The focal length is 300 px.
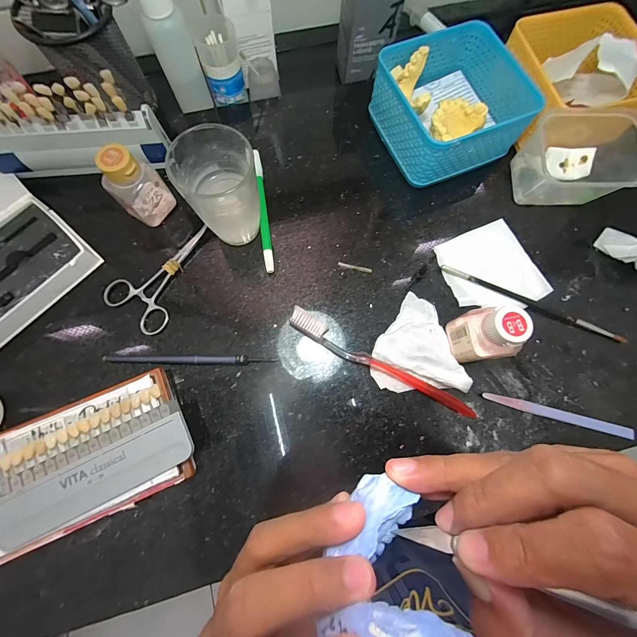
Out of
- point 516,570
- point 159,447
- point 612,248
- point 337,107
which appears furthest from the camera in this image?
point 337,107

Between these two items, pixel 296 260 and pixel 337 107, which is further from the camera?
pixel 337 107

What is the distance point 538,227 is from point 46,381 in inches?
20.44

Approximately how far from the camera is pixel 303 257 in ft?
1.02

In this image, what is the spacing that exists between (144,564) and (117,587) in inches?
0.95

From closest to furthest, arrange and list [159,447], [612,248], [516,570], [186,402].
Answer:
[516,570], [159,447], [186,402], [612,248]

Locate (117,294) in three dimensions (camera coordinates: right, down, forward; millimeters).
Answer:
(-198, -24, 294)

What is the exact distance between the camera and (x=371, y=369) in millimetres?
285

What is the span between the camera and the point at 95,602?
234 millimetres

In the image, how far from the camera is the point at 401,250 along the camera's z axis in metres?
0.32

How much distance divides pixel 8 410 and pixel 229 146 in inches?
12.03

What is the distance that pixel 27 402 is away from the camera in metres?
0.27

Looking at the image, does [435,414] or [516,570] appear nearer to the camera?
[516,570]

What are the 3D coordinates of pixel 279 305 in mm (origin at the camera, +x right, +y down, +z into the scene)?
(-39, -13, 298)

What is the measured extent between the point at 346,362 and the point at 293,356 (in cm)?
5.1

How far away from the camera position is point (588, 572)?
0.276 ft

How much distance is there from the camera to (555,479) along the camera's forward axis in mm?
100

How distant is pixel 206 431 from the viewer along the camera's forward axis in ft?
0.88

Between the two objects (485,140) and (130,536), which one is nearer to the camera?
(130,536)

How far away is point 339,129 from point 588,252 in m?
0.31

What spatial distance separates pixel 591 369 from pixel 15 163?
614 millimetres

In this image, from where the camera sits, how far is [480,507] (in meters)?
0.11

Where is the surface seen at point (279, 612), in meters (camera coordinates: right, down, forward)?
(-0.014, 0.104, 0.106)
